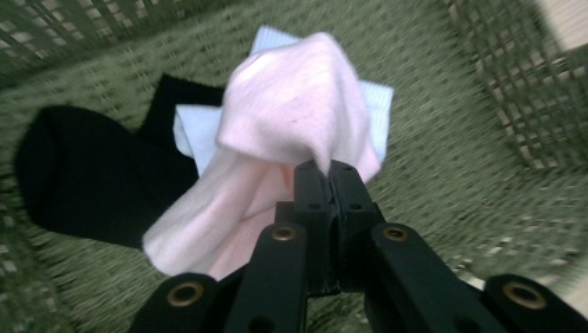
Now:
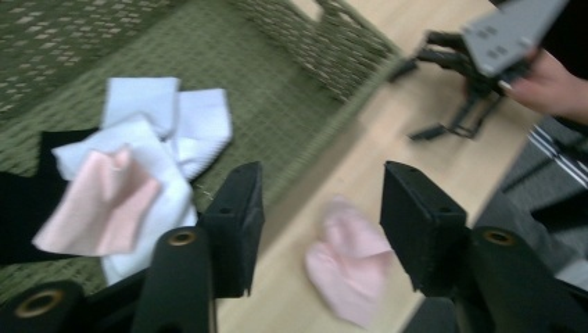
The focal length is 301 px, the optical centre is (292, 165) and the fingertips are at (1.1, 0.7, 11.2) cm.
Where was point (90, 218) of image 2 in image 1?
[223, 237]
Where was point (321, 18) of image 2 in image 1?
[578, 46]
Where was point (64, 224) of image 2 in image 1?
[195, 243]
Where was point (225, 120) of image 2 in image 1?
[384, 130]
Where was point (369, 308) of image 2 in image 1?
out of view
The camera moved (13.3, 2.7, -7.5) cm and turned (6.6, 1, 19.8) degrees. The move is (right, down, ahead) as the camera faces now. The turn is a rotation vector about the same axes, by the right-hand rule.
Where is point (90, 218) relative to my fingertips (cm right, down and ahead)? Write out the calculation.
Same point in image 1: (223, 237)
Lens distortion: small
Corrected for the turn = (223, 237) rotated by (-6.6, -1, -19.8) degrees = (251, 296)
Shift in x = 251 − 90 = 161 px
Pixels from centre = 251 − 292 = -41 px
Depth = (focal length × move right − pixels from centre × move ahead) ÷ shift = (301 × 13.3 − (-41) × (-7.5)) ÷ 161 = (4003.3 − 307.5) ÷ 161 = 3695.8 ÷ 161 = 23.0 cm
Right of the camera = (x − centre x) × depth ÷ focal length = (90 − 292) × 23.0 ÷ 301 = -15.4 cm
Down from the camera = (y − centre y) × depth ÷ focal length = (218 − 165) × 23.0 ÷ 301 = 4.0 cm
From the fingertips = (right, down, depth) − fingertips = (-15.4, 4.0, 23.0) − (1.1, 0.7, 11.2) = (-16.5, 3.3, 11.8) cm
Between the fingers? no
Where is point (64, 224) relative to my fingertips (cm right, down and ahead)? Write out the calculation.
Same point in image 1: (195, 243)
Lens distortion: small
Corrected for the turn = (195, 243) rotated by (-6.6, -1, -19.8) degrees = (225, 312)
Shift in x = 225 − 64 = 161 px
Pixels from centre = 225 − 292 = -67 px
Depth = (focal length × move right − pixels from centre × move ahead) ÷ shift = (301 × 13.3 − (-67) × (-7.5)) ÷ 161 = (4003.3 − 502.5) ÷ 161 = 3500.8 ÷ 161 = 21.7 cm
Right of the camera ≈ -16.6 cm
Down from the camera ≈ 4.2 cm
From the fingertips = (right, down, depth) − fingertips = (-16.6, 4.2, 21.7) − (1.1, 0.7, 11.2) = (-17.7, 3.5, 10.5) cm
Between the fingers? no
